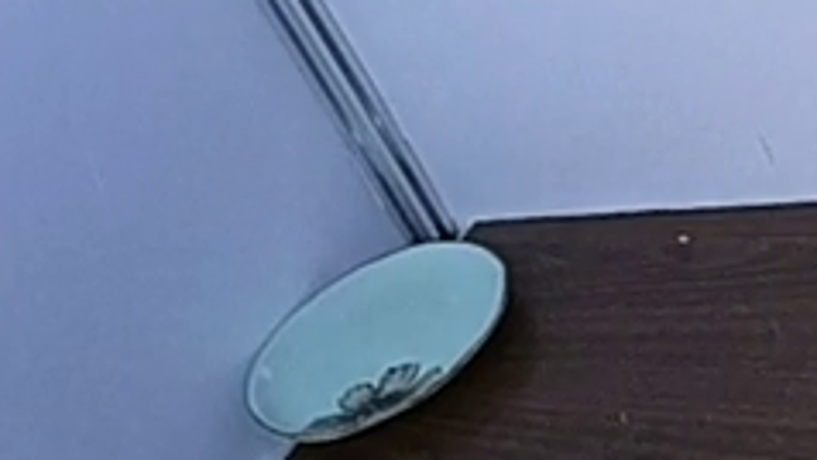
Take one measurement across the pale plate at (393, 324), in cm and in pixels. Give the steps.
True size ≈ 19.5 cm
Edges: (257, 421), (497, 262)
Apparent size = √((497 - 257)² + (421 - 262)²) = 288 px
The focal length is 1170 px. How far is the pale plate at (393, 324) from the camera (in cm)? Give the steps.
Distance = focal length × true size / apparent size = 1170 × 19.5 / 288 = 79.2 cm
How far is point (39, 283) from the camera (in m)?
0.74
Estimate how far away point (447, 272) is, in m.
0.81
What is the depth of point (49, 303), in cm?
74.9
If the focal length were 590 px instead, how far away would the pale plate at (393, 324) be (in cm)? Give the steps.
Distance = focal length × true size / apparent size = 590 × 19.5 / 288 = 39.9 cm
